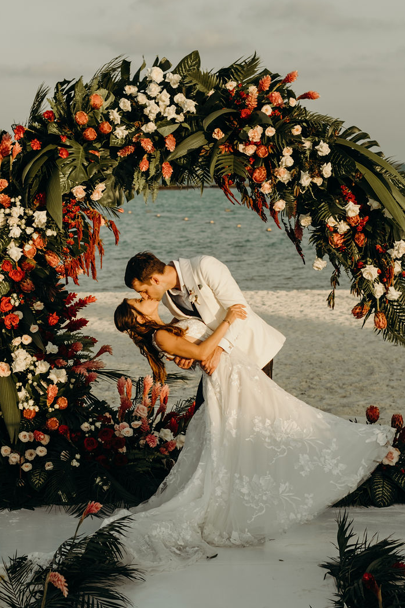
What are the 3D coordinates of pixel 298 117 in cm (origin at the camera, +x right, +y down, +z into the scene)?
(63, -122, 491)

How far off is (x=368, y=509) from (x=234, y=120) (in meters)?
2.73

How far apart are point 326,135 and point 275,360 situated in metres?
6.06

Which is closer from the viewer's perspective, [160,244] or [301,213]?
[301,213]

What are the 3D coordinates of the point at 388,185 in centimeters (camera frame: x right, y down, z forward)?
(120, -76, 483)

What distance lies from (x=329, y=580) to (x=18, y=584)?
1.62m

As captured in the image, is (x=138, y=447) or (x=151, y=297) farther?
(x=138, y=447)

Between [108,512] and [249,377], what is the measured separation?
130 centimetres

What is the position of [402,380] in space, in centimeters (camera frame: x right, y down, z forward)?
(257, 98, 958)

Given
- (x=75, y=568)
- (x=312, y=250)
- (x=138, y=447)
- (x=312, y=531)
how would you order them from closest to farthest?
(x=75, y=568) < (x=312, y=531) < (x=138, y=447) < (x=312, y=250)

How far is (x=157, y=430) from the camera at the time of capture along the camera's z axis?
5.71 meters

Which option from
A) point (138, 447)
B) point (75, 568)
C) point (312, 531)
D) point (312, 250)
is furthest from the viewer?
point (312, 250)

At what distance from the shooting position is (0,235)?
4.82m

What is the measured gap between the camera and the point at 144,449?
5.36m

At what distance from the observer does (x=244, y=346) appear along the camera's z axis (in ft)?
15.7

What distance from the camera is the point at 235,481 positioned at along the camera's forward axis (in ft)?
14.6

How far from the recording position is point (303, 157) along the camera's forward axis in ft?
16.0

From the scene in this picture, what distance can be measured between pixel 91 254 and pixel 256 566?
2311 mm

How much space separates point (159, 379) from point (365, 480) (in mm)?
1485

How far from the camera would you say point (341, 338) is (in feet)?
39.6

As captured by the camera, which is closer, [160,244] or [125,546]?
[125,546]

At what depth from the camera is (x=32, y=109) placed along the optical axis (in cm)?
490

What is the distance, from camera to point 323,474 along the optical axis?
15.1 feet
